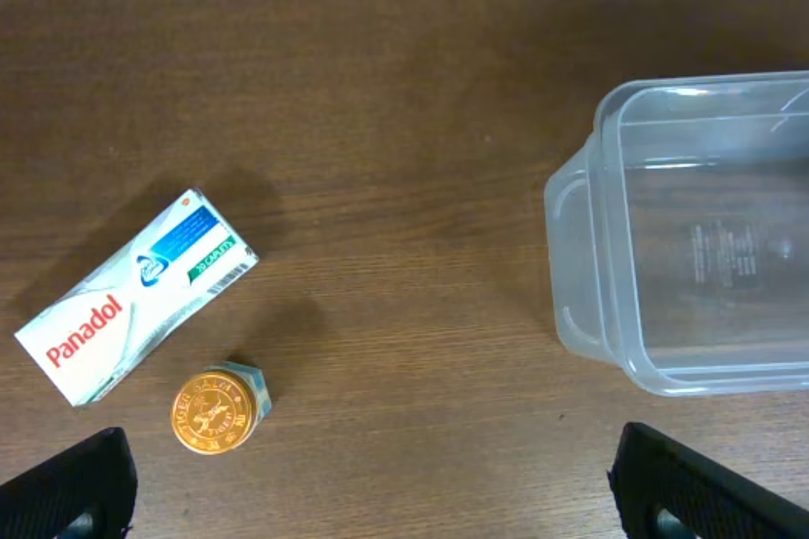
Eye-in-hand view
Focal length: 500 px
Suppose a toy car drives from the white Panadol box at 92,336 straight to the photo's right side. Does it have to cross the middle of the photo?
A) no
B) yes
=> B)
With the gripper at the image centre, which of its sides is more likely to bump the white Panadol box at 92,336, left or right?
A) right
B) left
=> B)
